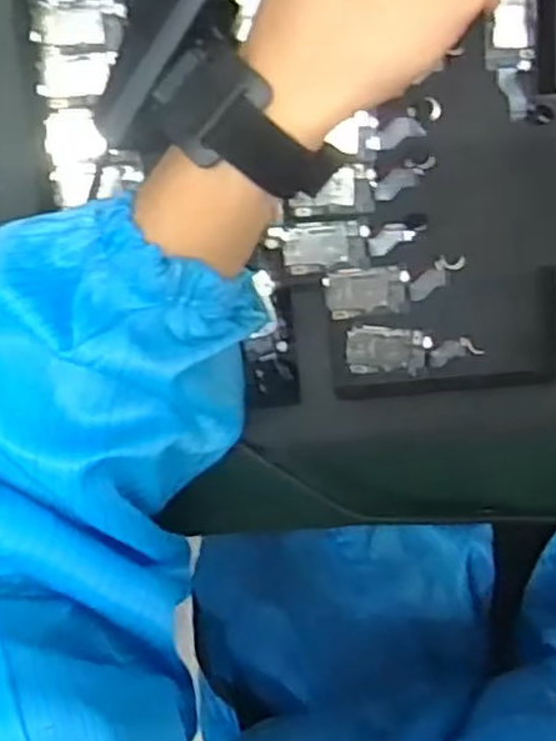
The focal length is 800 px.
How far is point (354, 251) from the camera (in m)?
0.362
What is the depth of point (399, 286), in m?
0.366
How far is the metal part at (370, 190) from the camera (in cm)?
35.7
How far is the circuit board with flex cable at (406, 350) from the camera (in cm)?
37.6
